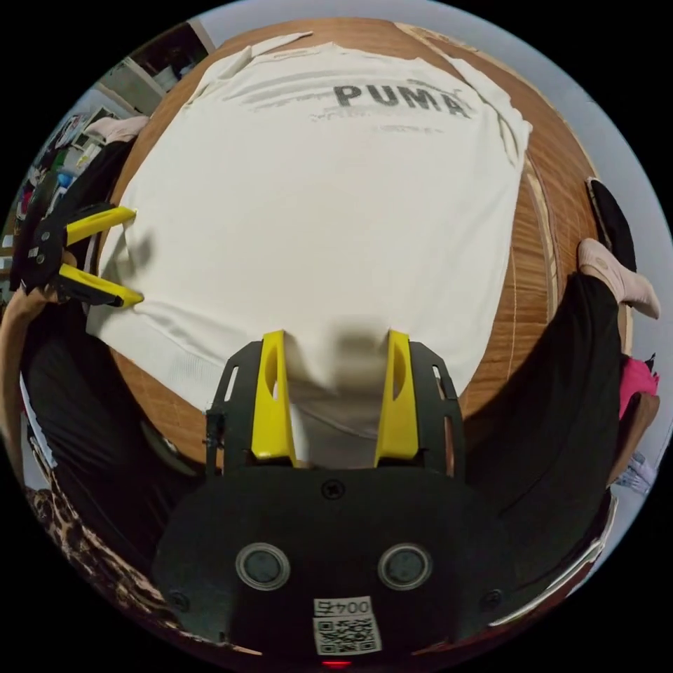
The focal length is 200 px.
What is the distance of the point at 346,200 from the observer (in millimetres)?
172

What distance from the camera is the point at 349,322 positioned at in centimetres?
18.6

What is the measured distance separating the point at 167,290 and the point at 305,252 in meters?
0.184

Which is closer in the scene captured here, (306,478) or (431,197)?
(306,478)

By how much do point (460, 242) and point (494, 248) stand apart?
4.9 centimetres

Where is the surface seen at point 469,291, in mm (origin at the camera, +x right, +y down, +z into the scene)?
(139, -52, 176)

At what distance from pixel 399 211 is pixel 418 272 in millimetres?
68

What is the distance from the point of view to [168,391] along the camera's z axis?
211 millimetres

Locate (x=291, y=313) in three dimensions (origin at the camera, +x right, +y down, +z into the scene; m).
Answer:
(-0.045, -0.027, 0.187)

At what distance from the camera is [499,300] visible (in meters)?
0.179

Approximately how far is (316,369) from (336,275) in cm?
9.2

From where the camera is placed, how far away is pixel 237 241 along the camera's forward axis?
18.0cm

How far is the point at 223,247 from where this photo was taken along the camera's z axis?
0.595ft

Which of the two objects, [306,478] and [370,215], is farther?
[370,215]

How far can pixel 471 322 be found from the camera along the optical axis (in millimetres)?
180

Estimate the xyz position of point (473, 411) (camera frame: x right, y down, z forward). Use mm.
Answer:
(166, 86, 197)

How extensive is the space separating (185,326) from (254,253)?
0.389 feet

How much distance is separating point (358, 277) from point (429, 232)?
0.302ft

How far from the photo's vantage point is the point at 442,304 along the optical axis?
0.180 meters

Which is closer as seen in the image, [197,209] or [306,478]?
[306,478]

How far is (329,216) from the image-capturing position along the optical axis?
0.175 metres
